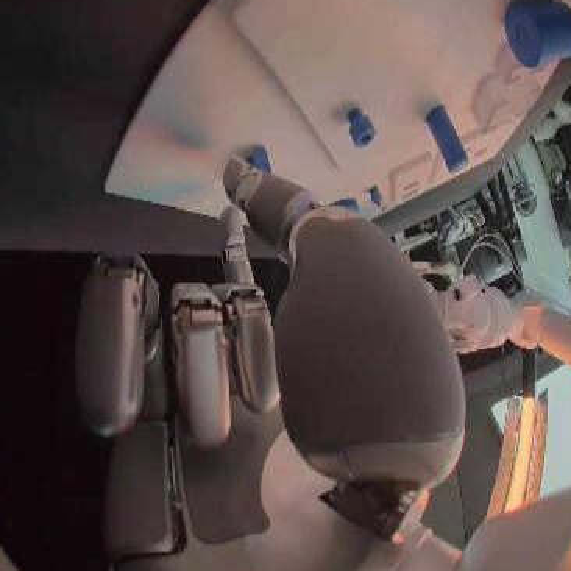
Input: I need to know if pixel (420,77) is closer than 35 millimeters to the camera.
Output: No.
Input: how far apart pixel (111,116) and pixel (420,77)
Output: 165 millimeters.
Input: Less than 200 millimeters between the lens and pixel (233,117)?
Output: Yes.
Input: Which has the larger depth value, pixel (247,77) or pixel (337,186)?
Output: Pixel (337,186).
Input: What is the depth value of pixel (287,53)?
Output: 60 millimeters.
